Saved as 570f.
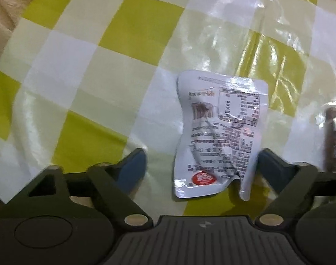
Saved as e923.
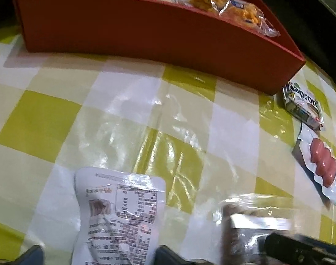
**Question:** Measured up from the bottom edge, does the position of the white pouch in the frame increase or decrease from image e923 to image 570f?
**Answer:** increase

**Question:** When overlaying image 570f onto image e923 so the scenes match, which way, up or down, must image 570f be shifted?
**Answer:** down

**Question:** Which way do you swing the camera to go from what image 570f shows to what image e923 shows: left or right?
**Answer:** right

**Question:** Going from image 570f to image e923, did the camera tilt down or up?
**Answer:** up

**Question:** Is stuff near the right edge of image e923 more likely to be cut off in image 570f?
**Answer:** yes

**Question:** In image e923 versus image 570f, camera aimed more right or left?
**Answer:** right

